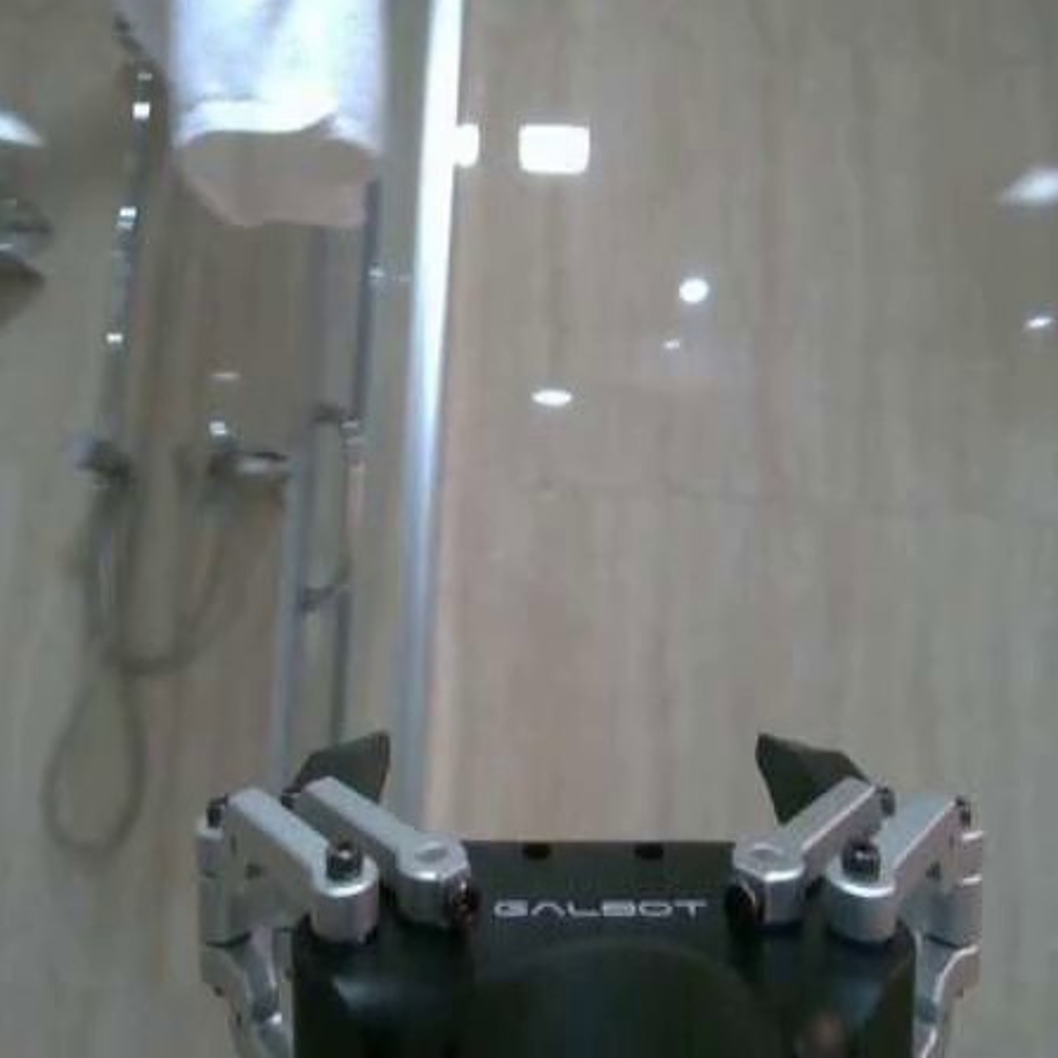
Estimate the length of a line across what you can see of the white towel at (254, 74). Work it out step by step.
Physical size ≈ 13.1 cm
Endpoints: (171, 74), (382, 74)
Size in pixels = 382 - 171 = 211 px
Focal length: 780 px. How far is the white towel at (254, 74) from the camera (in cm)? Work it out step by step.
Depth = focal length × physical size / size in pixels = 780 × 13.1 / 211 = 48.4 cm
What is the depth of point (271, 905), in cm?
14.7
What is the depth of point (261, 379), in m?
1.195
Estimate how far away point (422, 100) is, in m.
1.195
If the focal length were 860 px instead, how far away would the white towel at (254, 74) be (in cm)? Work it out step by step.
Depth = focal length × physical size / size in pixels = 860 × 13.1 / 211 = 53.4 cm
